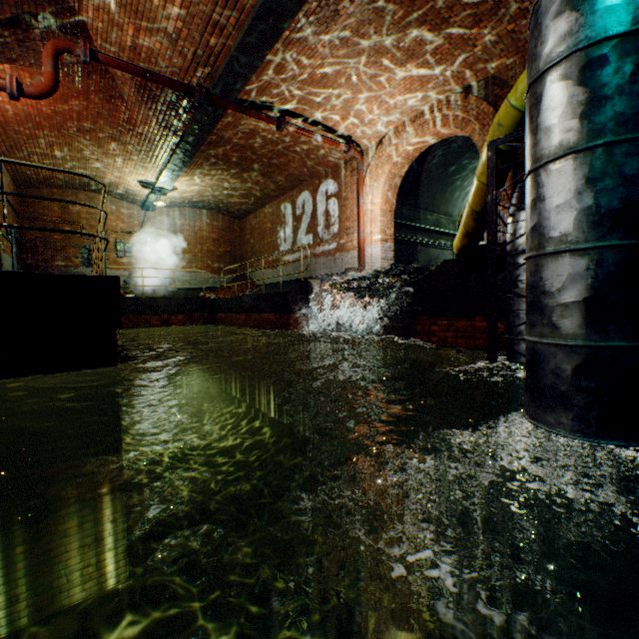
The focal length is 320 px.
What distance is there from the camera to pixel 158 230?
51.4 ft

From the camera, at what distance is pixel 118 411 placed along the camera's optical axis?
4391 mm

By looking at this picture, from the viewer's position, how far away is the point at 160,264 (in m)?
15.8

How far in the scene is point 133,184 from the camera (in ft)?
42.0

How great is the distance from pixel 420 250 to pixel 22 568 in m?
12.5

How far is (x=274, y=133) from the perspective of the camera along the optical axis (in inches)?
379

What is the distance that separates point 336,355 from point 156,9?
7520mm

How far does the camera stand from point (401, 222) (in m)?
11.2

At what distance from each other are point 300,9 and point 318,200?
23.2ft

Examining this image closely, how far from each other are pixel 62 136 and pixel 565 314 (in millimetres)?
13052

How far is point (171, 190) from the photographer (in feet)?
43.3

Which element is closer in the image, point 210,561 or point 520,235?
point 520,235

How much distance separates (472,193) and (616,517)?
14.5 feet

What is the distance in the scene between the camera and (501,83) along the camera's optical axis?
6801mm

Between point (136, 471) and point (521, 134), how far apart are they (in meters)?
10.3

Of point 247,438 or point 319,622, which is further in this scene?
point 247,438

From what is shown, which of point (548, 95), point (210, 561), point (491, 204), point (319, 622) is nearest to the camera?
point (548, 95)

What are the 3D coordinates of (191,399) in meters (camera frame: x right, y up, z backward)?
(-5.73, -3.59, -14.27)

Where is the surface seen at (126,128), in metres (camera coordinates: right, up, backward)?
(-5.48, 5.43, -9.07)

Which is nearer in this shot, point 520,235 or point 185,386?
point 520,235

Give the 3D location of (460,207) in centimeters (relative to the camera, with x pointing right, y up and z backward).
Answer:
(584, 464, -1320)

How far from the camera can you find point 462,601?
4605mm

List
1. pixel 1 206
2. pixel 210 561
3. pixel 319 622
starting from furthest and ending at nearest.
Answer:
1. pixel 1 206
2. pixel 210 561
3. pixel 319 622
